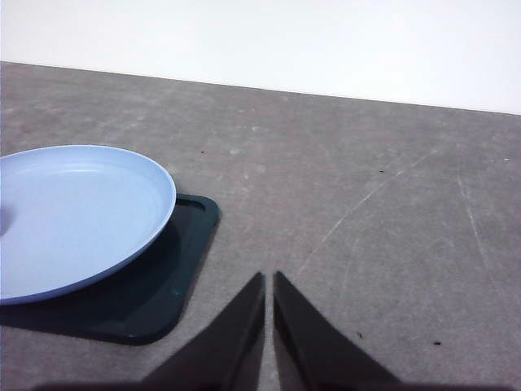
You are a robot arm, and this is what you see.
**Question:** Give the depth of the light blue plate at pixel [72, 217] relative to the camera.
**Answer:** 0.321 meters

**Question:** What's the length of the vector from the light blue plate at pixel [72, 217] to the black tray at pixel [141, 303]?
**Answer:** 0.120 meters

